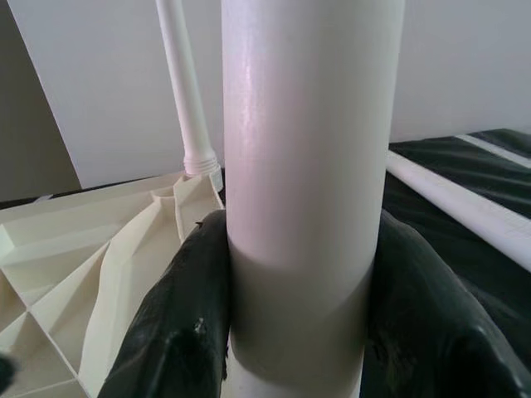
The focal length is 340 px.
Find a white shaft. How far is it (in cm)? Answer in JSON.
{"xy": [310, 65], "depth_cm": 5.8}
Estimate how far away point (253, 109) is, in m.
0.06
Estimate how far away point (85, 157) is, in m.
0.59
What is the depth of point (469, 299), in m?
0.06
